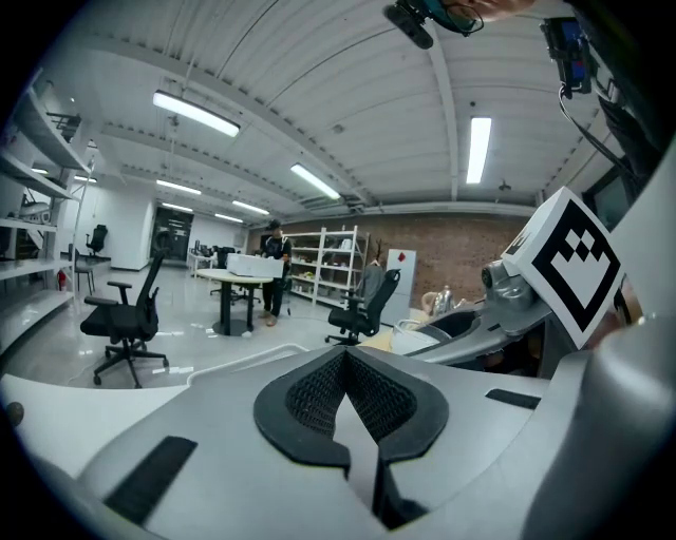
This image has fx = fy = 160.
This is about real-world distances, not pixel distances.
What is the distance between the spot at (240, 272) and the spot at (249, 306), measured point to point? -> 0.52 m
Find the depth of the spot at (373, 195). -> 3.64 m
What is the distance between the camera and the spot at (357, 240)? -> 4.07 m
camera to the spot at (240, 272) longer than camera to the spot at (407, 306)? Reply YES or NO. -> NO
